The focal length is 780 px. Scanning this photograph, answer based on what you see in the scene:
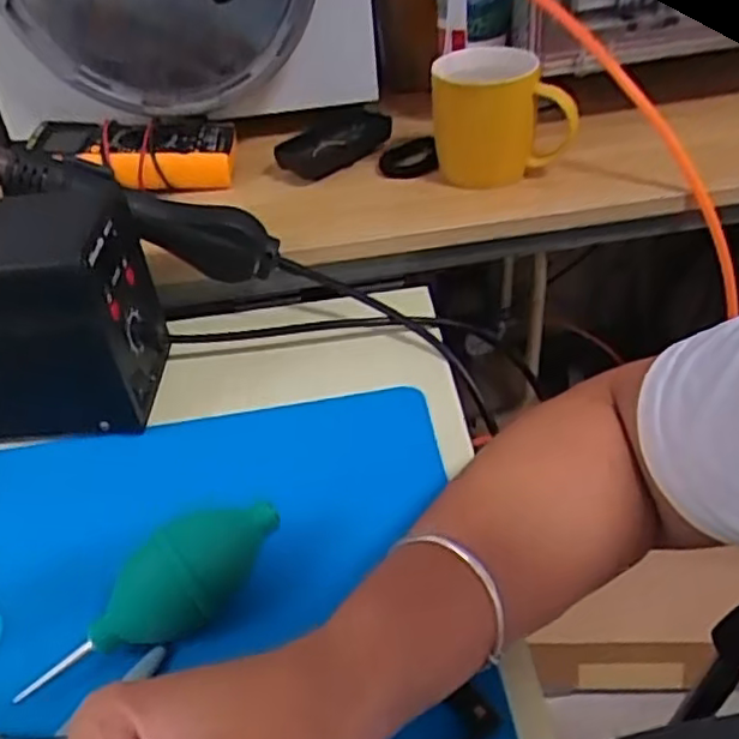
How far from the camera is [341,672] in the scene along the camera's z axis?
0.886 feet

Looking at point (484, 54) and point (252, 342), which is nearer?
point (252, 342)

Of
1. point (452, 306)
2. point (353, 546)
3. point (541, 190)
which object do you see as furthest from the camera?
point (452, 306)

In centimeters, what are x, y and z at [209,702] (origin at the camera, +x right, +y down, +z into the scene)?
(-5.2, 10.7, 25.1)

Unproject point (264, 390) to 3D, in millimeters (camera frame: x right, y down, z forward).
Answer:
(-80, 16, 596)

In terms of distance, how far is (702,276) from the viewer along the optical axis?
4.060 ft

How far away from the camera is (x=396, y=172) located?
0.677 meters

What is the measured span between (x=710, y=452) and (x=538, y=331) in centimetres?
82.3

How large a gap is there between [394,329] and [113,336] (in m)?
0.195

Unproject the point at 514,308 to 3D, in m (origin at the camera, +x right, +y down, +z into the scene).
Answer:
(0.222, -0.093, 1.198)

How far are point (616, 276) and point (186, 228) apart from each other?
0.931m

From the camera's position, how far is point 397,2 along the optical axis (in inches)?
30.73

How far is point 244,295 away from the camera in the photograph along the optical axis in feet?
2.044

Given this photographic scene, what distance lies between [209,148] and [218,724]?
55.5cm

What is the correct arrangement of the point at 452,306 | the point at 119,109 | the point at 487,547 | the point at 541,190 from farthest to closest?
the point at 452,306 > the point at 119,109 > the point at 541,190 > the point at 487,547

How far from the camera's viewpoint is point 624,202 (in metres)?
0.609

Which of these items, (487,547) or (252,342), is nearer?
(487,547)

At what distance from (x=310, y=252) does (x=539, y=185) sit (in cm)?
19.8

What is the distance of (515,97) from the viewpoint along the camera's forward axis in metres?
0.606

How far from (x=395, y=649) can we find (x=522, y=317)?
962 mm

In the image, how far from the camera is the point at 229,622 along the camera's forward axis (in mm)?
392

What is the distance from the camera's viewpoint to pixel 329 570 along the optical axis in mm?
419

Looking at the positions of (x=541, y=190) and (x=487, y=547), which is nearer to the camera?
(x=487, y=547)
